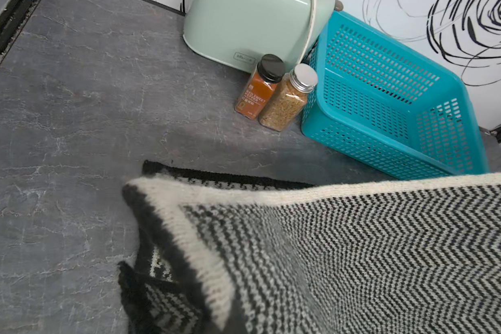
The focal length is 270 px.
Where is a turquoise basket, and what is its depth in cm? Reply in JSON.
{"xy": [379, 93], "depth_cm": 61.5}
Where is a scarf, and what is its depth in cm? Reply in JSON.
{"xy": [400, 261], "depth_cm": 16.3}
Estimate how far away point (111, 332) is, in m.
0.30
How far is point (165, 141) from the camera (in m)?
0.42
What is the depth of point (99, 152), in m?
0.38
